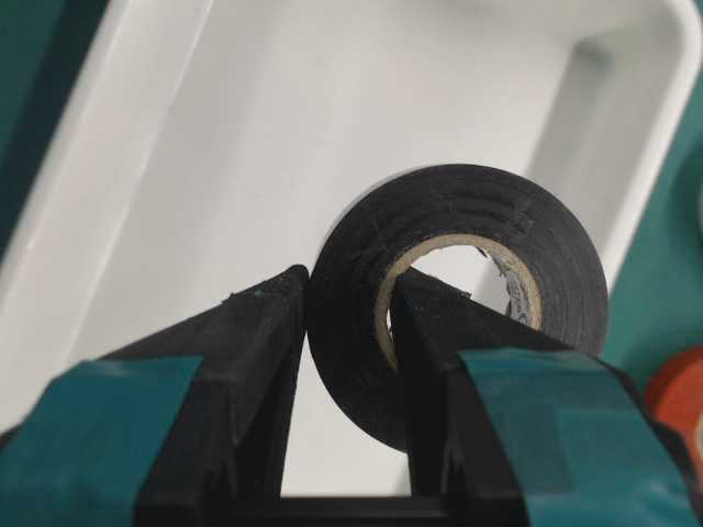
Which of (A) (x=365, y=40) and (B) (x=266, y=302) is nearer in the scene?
(B) (x=266, y=302)

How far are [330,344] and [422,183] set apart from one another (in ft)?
0.130

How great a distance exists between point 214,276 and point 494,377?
0.231 meters

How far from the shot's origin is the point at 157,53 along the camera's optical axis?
0.295 meters

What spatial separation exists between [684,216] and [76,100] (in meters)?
0.267

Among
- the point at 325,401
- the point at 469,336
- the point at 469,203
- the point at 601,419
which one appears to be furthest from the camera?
the point at 325,401

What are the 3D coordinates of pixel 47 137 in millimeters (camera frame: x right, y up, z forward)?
(-132, 54, 314)

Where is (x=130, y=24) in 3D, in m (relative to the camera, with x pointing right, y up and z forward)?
(-0.083, 0.092, 0.273)

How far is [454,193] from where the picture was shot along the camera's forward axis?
0.475 feet

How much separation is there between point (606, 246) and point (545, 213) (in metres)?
0.145

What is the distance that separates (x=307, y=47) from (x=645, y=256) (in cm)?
17.9

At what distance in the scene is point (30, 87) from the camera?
1.030 feet

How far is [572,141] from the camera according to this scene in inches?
12.36

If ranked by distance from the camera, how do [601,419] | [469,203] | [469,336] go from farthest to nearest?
[469,203]
[469,336]
[601,419]

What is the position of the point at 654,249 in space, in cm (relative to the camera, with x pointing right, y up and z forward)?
(14.1, 0.4, 31.5)

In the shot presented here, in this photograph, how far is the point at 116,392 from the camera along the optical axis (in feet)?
0.294

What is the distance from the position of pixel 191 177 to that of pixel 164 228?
26 mm

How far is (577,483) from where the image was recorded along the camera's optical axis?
7.2 cm

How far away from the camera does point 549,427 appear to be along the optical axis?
82 millimetres

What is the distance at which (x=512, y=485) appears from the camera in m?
0.072

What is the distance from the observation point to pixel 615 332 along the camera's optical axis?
31.5 centimetres

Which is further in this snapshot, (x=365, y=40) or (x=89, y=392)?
(x=365, y=40)
